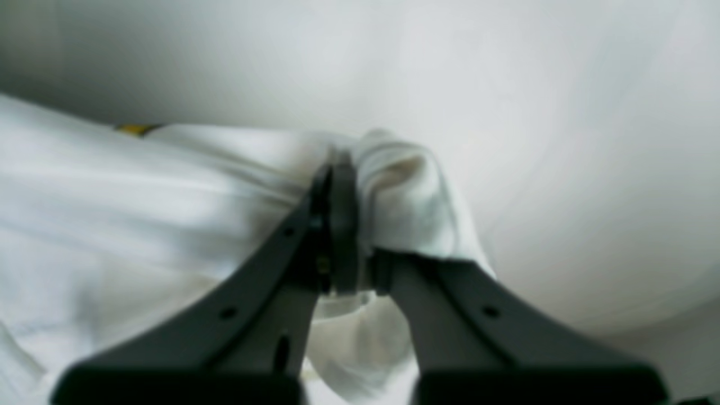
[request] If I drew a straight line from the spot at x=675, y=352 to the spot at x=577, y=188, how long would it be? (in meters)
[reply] I get 0.93 meters.
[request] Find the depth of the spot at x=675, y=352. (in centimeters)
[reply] Maybe 102 centimeters.
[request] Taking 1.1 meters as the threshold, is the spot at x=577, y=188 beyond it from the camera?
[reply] no
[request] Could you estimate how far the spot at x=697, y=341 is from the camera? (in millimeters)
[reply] Its depth is about 1008 millimeters.
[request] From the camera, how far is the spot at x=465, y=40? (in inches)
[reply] About 17 inches from the camera.
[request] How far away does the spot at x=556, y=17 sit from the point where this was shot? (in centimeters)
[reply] Around 41 centimeters.
